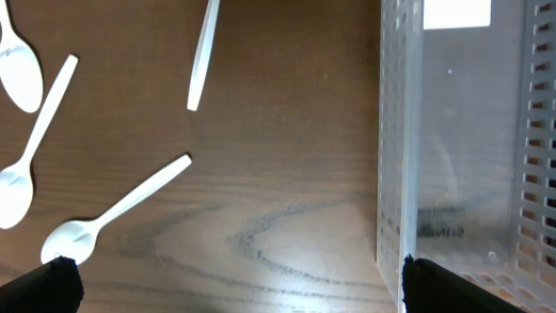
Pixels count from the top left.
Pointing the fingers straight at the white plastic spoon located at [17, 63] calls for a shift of 187 mm to the left and 13 mm up.
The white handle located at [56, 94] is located 265 mm from the end effector's fingertips.
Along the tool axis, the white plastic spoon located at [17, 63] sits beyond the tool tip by 225 mm.
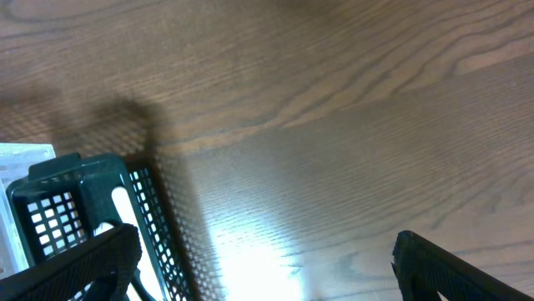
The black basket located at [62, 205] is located 331 mm from the end effector's fingertips.
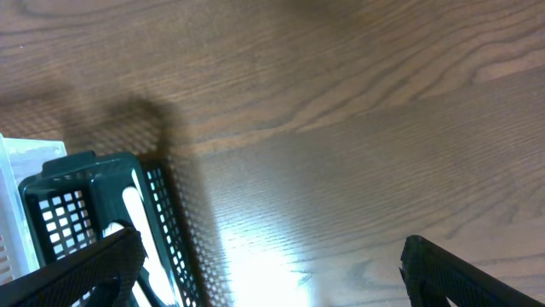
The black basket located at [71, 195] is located 325 mm from the end effector's fingertips.
